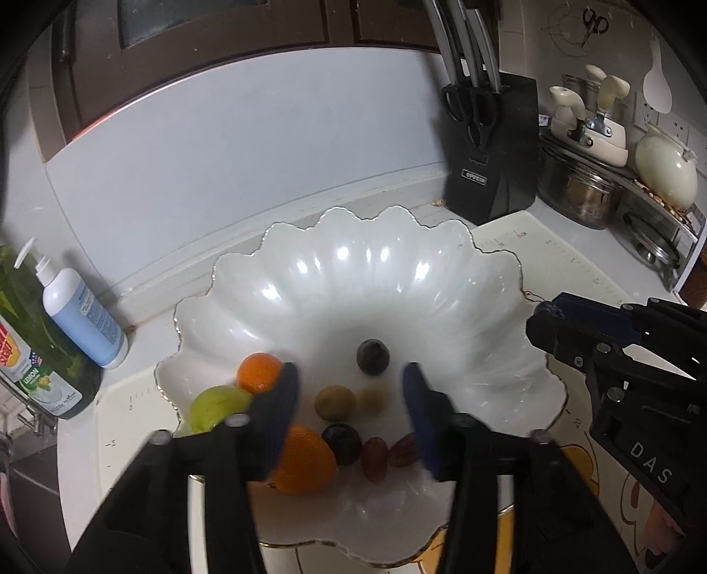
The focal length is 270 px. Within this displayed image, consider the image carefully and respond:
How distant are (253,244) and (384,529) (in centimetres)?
31.0

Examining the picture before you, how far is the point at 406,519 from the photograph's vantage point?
4.75 inches

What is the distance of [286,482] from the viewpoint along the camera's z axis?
118mm

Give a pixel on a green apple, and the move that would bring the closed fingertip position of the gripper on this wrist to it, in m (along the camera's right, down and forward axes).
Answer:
[217,405], offset (-0.074, 0.024, 0.000)

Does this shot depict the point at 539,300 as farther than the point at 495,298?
Yes

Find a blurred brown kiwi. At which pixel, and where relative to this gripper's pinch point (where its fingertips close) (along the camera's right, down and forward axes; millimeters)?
(374, 397), offset (18, 39, 65)

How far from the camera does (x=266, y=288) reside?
0.250 meters

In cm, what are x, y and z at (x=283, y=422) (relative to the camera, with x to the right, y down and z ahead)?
(-2.5, 4.5, 9.1)

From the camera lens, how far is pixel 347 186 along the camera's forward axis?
0.341 metres

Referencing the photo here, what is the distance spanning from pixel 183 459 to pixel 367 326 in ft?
0.638

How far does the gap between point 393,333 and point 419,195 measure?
0.254 meters

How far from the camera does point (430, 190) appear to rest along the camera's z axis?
1.289 feet

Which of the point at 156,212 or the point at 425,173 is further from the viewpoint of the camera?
the point at 425,173

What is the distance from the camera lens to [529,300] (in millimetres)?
173

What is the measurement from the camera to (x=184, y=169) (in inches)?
8.85

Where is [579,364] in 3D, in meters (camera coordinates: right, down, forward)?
(0.097, 0.027, 0.082)

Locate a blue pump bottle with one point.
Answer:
(81, 318)

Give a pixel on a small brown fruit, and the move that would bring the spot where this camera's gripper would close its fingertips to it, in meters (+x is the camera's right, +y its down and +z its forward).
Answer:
[335,402], offset (-0.010, 0.034, 0.043)

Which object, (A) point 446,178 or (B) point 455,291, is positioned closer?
(B) point 455,291

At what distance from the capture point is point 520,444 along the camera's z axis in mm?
67

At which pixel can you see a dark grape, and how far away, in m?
(374, 356), 0.197 m

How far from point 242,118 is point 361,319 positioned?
9.63 inches

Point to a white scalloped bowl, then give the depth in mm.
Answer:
[353,274], 268 mm
